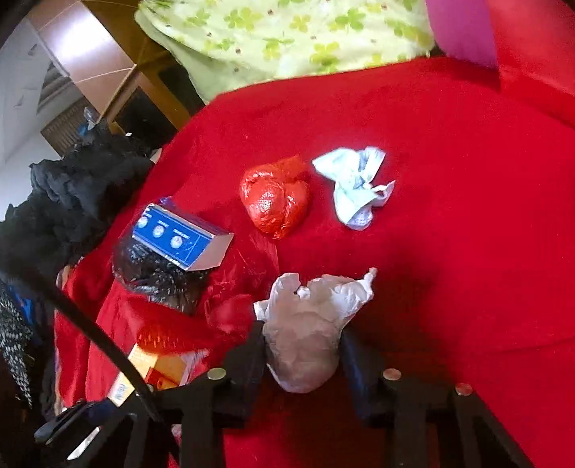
How far does the spot at 355,275 sit from the spot at 106,283? In inches, please. around 22 inches
Where along the depth axis is the spot at 220,133, counting from the camera? In inches, please. around 21 inches
Does the spot at 500,161 sit beyond the 10 inches mark from the camera? no
